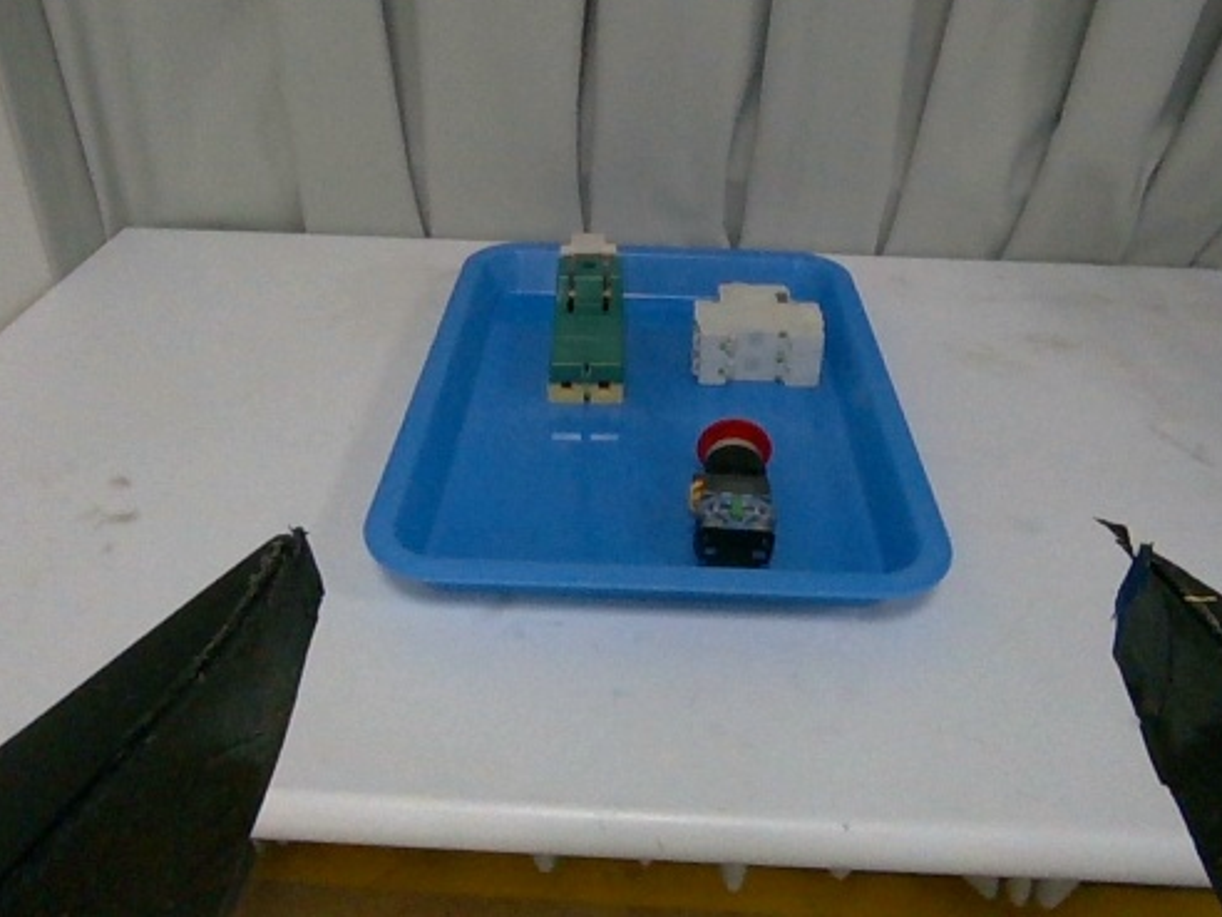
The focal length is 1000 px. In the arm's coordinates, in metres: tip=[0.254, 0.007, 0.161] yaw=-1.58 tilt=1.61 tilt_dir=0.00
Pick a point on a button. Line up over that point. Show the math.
Button: pixel (731, 493)
Where the gripper would land: below the picture
Gap right in the picture ≈ 0.051 m
Gap up in the picture ≈ 0.294 m
Picture right, in the arm's axes = (cos(yaw), sin(yaw)) = (cos(-1.58), sin(-1.58)) = (-0.009, -1.000)
Picture up, in the arm's axes = (-sin(yaw), cos(yaw)) = (1.000, -0.009)
Move = gap right × picture right + gap up × picture up = 0.051 × (-0.009, -1.000) + 0.294 × (1.000, -0.009) = (0.294, -0.054) m
New position = tip + move = (0.254, 0.007) + (0.294, -0.054) = (0.548, -0.047) m
Distance to move = √(0.294² + (-0.054)²) = 0.299 m
Lined up to begin with (within 0.02 m)? 0.299 ≥ 0.02, so no
